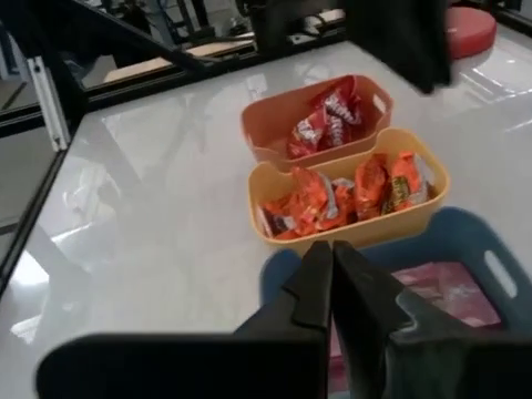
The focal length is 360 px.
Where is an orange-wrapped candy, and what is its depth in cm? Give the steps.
Position in the image: (371, 173)
Opposite edges: (355, 187), (385, 187)
Apparent span = 385 - 355 = 30 px
Real span ≈ 2.6 cm
Distance from the camera = focal length × real span / apparent span = 360 × 2.6 / 30 = 31.2 cm
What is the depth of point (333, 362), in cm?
23.3
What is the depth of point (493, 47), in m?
0.537
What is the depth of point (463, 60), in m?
0.524
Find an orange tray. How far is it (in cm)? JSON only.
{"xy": [273, 114], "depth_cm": 42.3}
